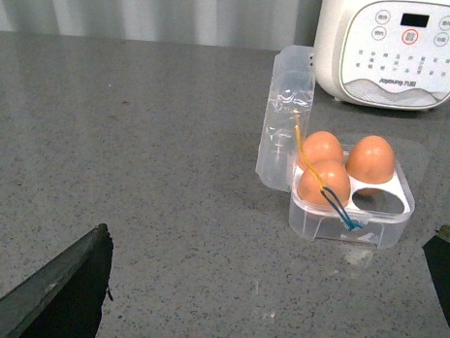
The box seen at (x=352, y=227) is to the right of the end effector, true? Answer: Yes.
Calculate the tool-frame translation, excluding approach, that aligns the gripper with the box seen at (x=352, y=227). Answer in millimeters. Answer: Right: 85mm, down: 131mm.
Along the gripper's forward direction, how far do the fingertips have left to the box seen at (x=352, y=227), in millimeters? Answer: 160mm.
